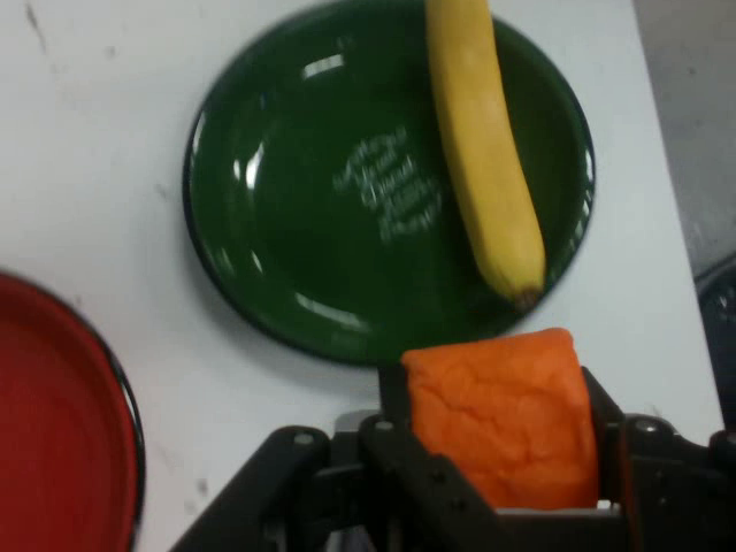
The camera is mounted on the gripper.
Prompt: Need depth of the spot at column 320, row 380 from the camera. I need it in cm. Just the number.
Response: 37.6

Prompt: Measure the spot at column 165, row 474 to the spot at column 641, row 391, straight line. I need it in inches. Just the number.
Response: 9.9

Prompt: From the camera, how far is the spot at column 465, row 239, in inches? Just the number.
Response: 15.4

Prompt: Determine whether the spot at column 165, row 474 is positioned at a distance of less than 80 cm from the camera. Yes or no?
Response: yes

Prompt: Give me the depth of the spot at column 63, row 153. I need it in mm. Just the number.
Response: 416

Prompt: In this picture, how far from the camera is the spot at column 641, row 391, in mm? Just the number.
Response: 368

